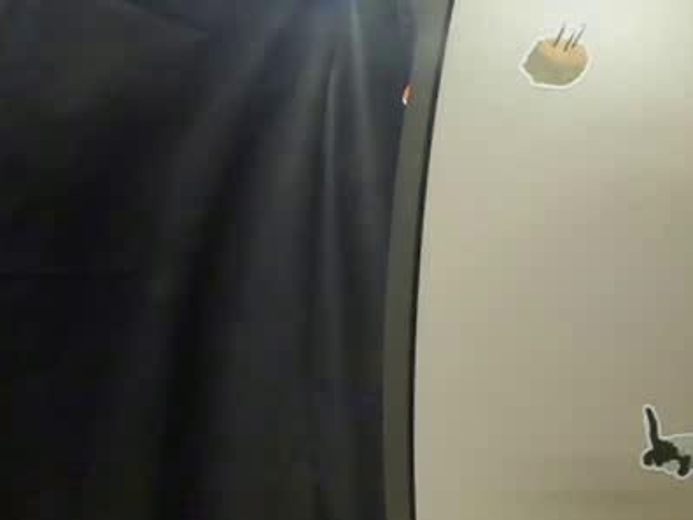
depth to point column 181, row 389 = 62.4 cm
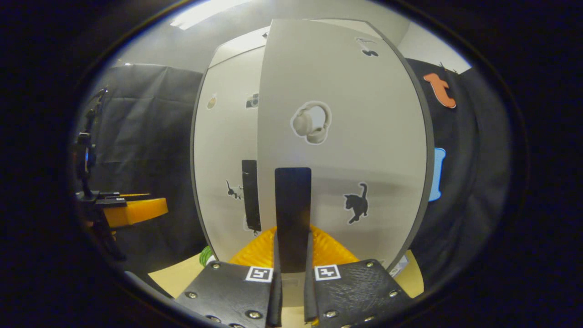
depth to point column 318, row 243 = 10.5 cm
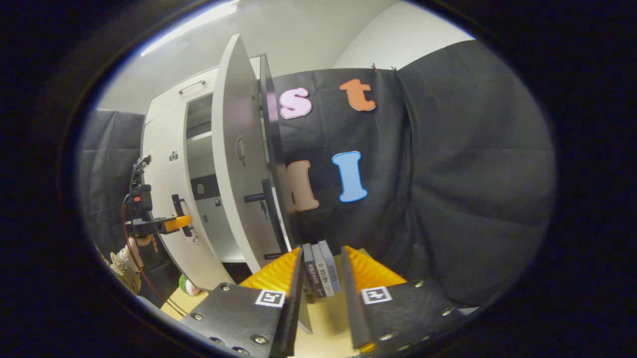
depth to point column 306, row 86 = 87.6 cm
